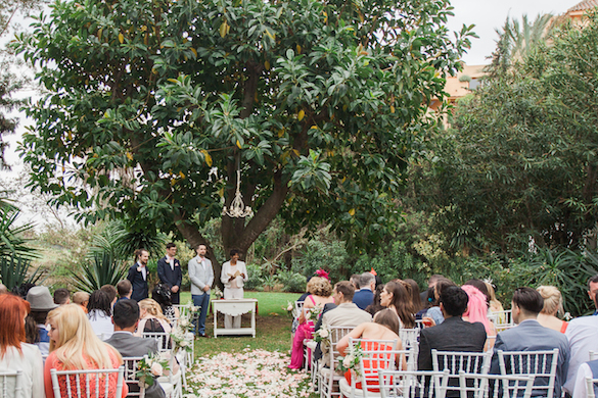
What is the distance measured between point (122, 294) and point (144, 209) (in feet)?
11.6

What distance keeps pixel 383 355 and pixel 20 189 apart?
18.5 m

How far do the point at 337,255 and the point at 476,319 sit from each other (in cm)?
1299

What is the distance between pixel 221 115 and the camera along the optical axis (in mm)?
10525

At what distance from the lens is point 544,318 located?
5806 mm

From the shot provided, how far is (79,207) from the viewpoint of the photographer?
1240 centimetres

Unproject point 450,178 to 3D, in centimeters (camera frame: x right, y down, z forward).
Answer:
(300, -39, 1379)

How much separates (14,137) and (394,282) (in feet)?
26.7

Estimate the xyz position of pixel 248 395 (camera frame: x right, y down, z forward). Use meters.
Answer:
(-0.58, 2.27, 7.50)

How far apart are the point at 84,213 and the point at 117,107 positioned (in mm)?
2066

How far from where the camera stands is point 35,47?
12.3m

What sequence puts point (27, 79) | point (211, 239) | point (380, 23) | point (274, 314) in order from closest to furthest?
point (380, 23)
point (274, 314)
point (27, 79)
point (211, 239)

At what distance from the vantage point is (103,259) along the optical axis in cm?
1323

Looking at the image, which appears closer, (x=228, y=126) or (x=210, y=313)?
(x=228, y=126)

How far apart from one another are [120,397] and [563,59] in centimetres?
1084

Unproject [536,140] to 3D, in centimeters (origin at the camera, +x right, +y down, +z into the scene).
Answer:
(420, -102, 1247)

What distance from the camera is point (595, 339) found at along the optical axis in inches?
210

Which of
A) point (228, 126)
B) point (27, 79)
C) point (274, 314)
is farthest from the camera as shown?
point (27, 79)

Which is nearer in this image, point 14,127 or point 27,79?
point 14,127

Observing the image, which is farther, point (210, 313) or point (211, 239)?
point (211, 239)

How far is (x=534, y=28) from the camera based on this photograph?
101 ft

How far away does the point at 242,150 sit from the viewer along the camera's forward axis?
11011 mm

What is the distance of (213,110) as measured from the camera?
1047 cm
